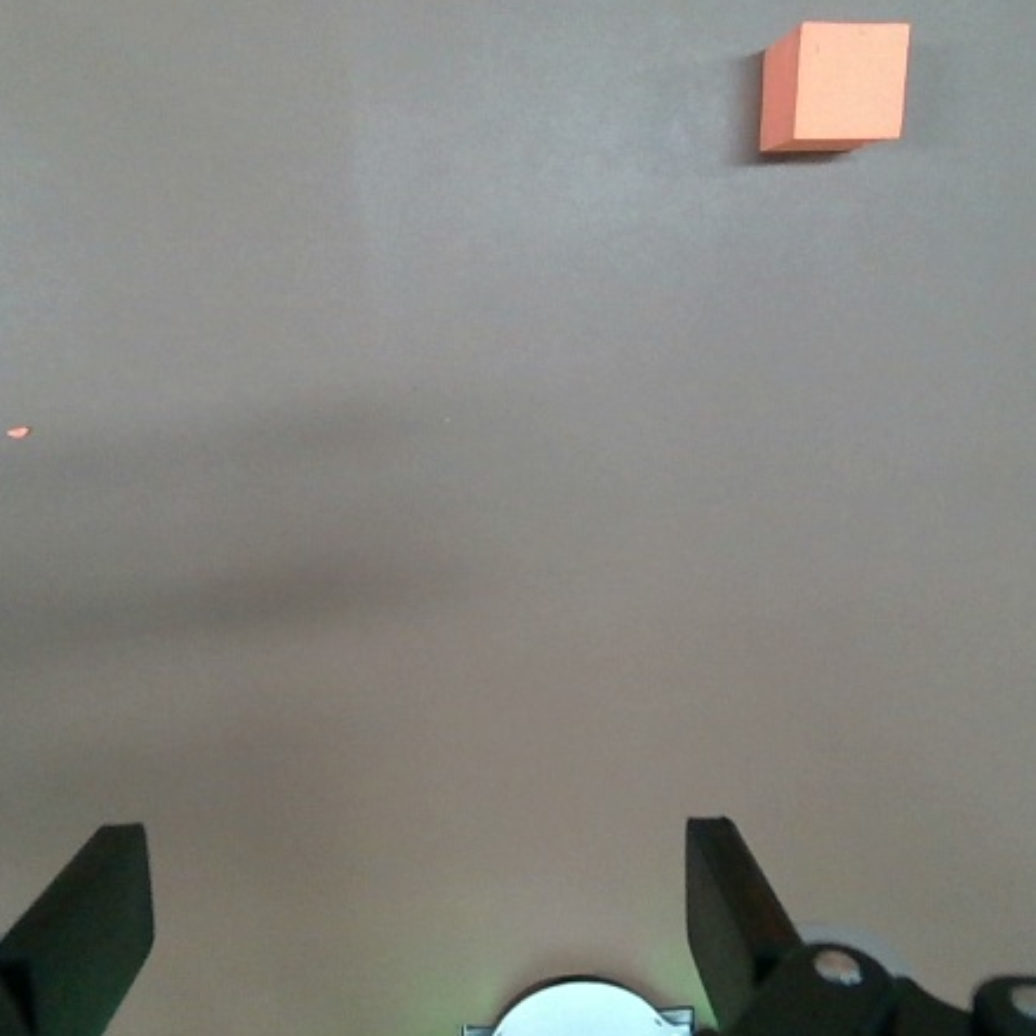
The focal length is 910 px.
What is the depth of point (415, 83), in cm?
54.8
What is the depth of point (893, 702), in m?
0.65
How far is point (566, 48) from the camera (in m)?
0.54
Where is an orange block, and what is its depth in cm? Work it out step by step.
Position in the image: (839, 85)
Endpoints: (761, 88), (905, 88)
Apparent span = 905 - 761 = 144 px
Physical span ≈ 8.0 cm
Distance = focal length * physical span / apparent span = 910 * 8.0 / 144 = 50.6 cm
